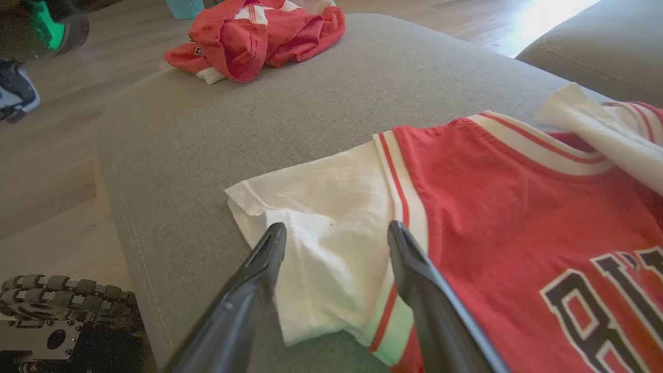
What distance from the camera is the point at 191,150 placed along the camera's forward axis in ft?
0.853

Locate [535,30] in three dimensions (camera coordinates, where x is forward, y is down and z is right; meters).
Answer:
(1.524, -1.104, 1.269)

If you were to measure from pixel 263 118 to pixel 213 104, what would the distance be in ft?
0.237

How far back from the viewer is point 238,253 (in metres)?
0.186

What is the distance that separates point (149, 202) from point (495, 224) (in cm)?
28.4

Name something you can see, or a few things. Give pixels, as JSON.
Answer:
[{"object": "white sleeve", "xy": [321, 207]}]

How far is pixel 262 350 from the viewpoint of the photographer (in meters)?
0.148

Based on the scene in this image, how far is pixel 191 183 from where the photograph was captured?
23.5 centimetres

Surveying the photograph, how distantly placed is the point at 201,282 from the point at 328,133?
0.168 m

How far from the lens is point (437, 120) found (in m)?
0.246

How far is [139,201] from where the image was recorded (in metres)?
0.236

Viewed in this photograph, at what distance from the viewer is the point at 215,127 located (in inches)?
10.86

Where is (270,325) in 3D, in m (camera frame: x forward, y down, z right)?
(0.153, 0.071, -0.037)

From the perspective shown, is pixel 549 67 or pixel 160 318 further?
pixel 549 67

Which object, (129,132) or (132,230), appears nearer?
(132,230)

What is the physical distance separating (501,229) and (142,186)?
1.011 feet

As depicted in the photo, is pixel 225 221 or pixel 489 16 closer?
pixel 225 221

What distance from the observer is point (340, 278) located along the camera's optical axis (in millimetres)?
144
